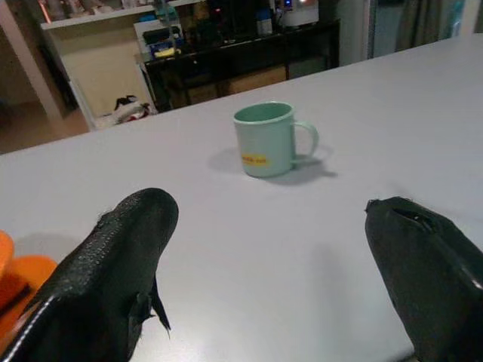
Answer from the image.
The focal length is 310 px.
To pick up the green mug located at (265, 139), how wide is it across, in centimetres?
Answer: Approximately 9 centimetres.
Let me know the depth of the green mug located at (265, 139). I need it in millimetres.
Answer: Approximately 355 millimetres.
